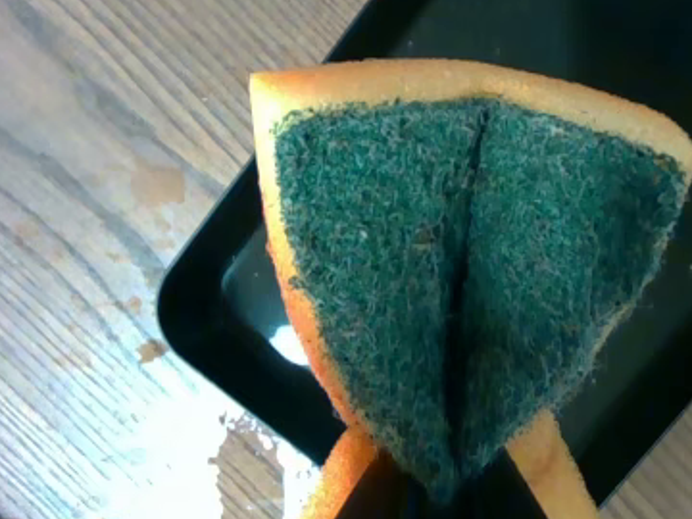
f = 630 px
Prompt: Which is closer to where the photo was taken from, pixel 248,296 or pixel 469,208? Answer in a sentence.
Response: Of pixel 248,296 and pixel 469,208, the camera is closer to pixel 469,208.

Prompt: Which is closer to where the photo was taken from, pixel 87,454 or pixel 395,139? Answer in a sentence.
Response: Of pixel 87,454 and pixel 395,139, the camera is closer to pixel 395,139.

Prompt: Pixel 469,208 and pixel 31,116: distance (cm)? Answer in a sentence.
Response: The real-world distance between pixel 469,208 and pixel 31,116 is approximately 28.5cm.

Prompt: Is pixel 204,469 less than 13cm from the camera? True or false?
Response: false

